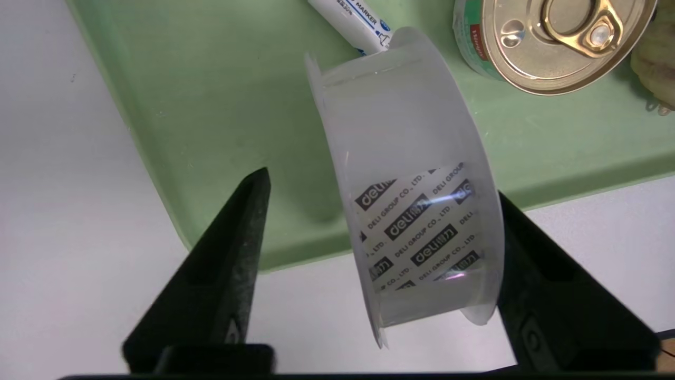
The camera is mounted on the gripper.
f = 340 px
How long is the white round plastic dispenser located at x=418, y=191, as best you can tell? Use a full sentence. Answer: Physically, the white round plastic dispenser located at x=418, y=191 is about 77 mm in length.
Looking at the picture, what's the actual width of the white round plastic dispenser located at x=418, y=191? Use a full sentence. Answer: The white round plastic dispenser located at x=418, y=191 has a width of 35 mm.
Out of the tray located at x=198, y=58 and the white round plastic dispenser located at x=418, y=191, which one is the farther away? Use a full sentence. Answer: Between the tray located at x=198, y=58 and the white round plastic dispenser located at x=418, y=191, the more distant from the lens is the tray.
